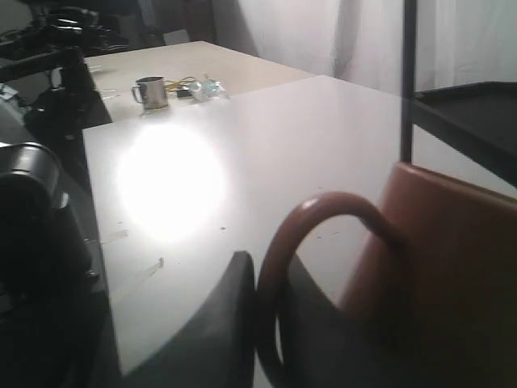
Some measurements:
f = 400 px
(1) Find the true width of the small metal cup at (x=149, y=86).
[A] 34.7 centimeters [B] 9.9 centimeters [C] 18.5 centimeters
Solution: B
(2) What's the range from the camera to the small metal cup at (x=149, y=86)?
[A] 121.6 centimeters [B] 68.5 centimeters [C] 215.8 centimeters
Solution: A
